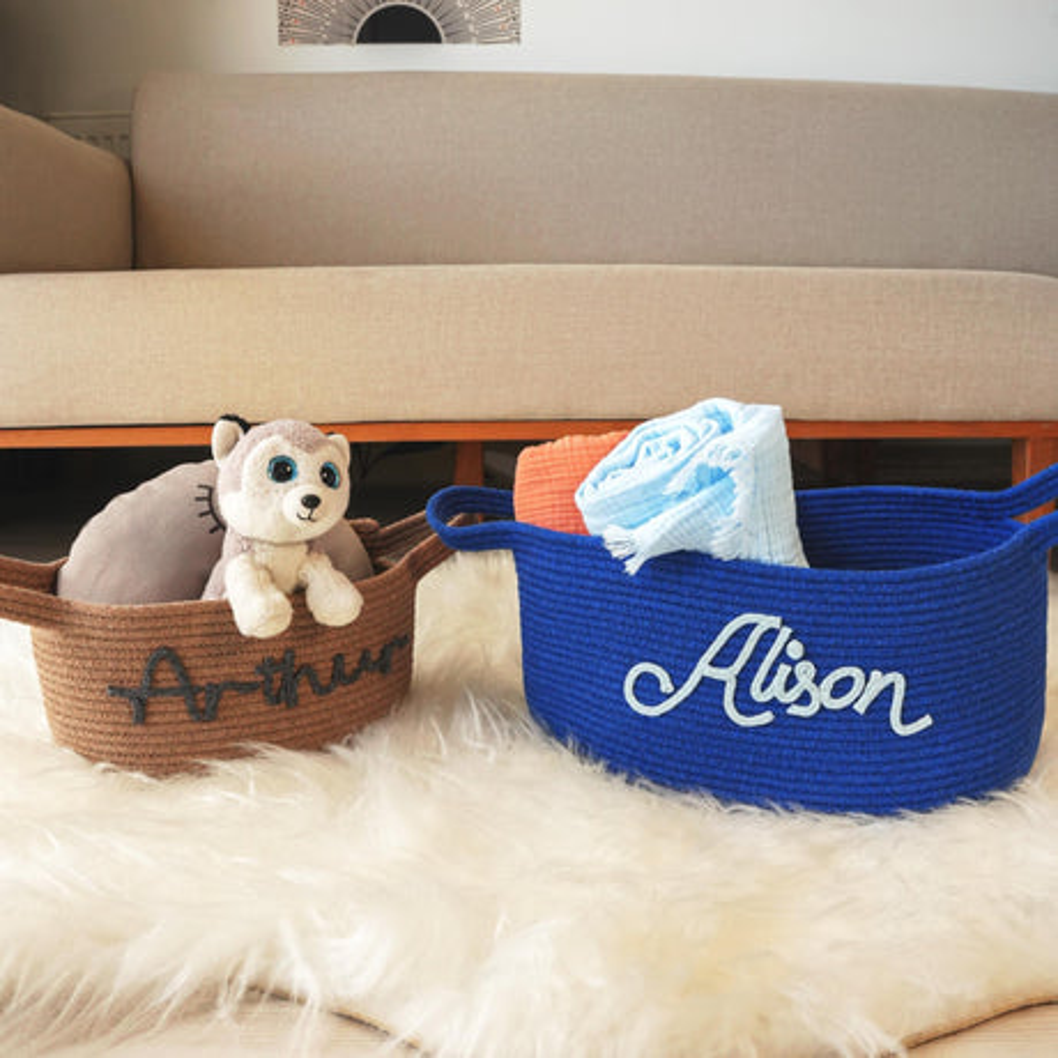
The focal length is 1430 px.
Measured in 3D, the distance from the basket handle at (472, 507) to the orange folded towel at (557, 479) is 7.6 centimeters.
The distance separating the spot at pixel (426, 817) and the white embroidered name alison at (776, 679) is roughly 23.5 centimeters.
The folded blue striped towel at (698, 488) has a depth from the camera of 91.4 centimeters.
